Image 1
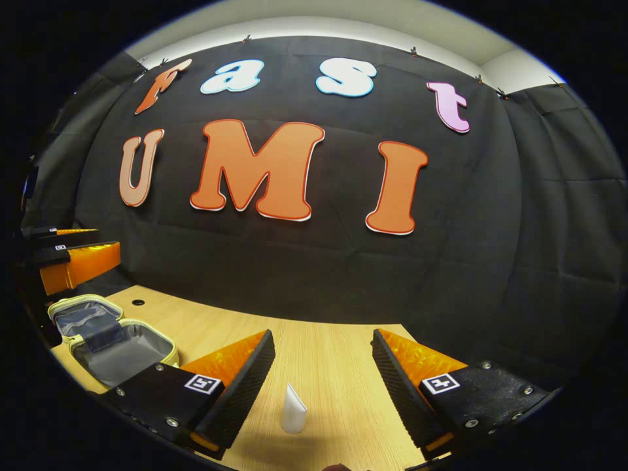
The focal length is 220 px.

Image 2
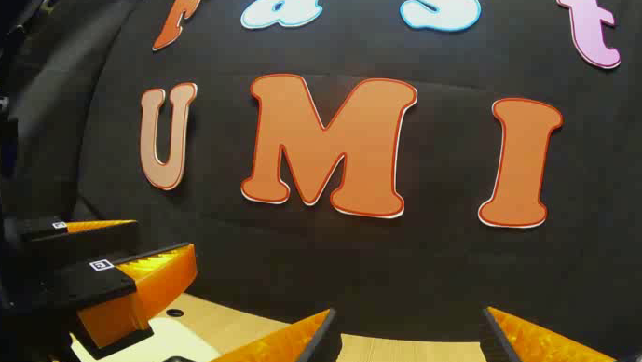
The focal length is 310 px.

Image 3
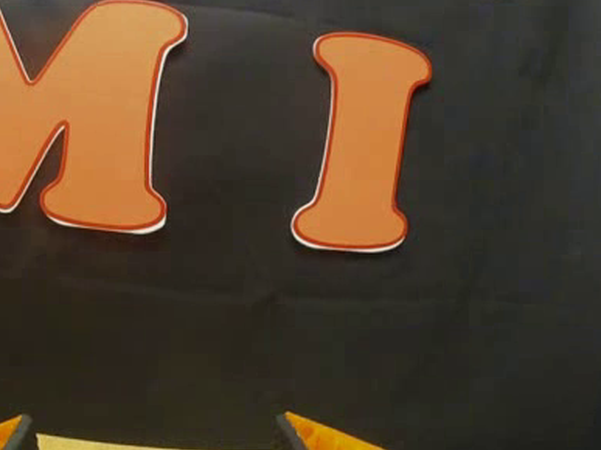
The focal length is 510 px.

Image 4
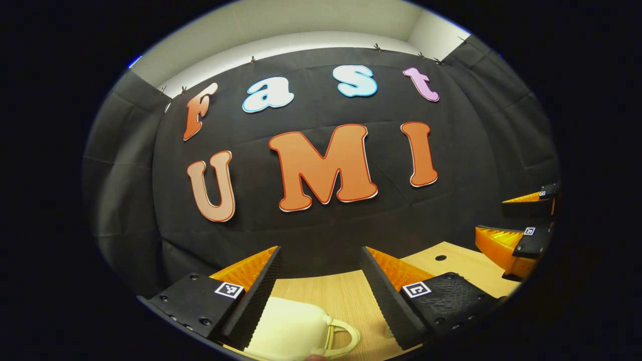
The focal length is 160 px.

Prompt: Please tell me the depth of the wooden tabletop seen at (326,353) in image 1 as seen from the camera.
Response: around 48.9 cm

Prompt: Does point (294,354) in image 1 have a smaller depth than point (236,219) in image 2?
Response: yes

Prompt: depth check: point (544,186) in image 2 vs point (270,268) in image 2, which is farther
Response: point (270,268) in image 2

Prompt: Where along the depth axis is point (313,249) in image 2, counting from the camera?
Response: around 62.4 cm

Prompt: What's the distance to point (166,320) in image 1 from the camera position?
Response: around 48.2 cm

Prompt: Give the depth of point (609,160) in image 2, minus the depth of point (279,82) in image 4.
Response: -15.6 cm

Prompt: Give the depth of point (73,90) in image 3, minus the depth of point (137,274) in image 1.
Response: -8.7 cm

